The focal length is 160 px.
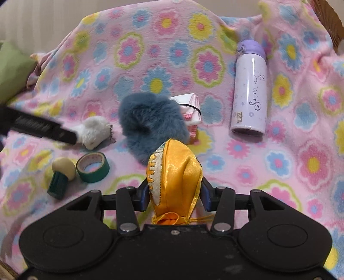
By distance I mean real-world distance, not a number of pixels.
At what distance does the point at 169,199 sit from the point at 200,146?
6.34 inches

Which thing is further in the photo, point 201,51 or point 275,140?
point 201,51

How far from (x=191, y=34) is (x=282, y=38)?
181 mm

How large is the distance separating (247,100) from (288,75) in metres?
0.107

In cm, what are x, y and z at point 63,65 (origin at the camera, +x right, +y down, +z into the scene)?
(-29.7, -20.3, 30.6)

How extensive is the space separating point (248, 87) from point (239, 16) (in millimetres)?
200

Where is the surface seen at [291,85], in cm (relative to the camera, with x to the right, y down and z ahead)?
(21.3, -10.7, 23.0)

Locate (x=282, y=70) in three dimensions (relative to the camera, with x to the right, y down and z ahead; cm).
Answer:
(20.1, -13.7, 23.2)

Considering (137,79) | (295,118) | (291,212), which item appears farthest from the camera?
(137,79)

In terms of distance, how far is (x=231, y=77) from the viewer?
0.288 metres

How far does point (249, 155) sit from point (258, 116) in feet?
0.214

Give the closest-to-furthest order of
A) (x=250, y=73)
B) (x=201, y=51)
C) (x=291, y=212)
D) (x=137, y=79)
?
1. (x=291, y=212)
2. (x=250, y=73)
3. (x=201, y=51)
4. (x=137, y=79)

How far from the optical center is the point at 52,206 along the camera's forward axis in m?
0.149

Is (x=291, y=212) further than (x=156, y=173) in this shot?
No

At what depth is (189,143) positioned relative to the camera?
259 mm

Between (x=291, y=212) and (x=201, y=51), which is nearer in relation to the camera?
(x=291, y=212)

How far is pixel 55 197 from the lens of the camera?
15.7 cm

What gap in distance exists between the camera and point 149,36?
27.3 cm

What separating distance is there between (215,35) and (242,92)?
0.131 meters

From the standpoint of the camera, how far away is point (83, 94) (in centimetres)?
30.4

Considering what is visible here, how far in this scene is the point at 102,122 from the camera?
0.781ft

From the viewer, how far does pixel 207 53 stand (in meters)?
0.273

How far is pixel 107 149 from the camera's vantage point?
0.251 meters
